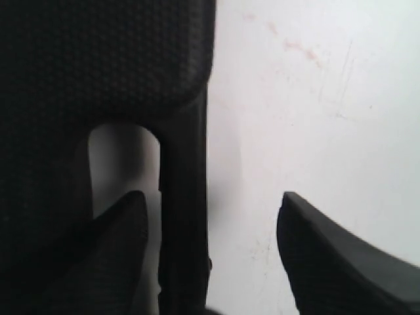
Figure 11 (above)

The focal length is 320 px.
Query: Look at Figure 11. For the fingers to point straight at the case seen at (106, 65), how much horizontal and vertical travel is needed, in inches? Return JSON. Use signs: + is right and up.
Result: {"right_in": -1.0, "up_in": 2.4}
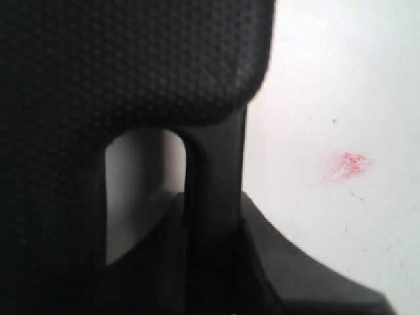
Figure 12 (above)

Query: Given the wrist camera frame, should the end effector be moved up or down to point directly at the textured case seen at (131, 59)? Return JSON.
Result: {"value": "up"}
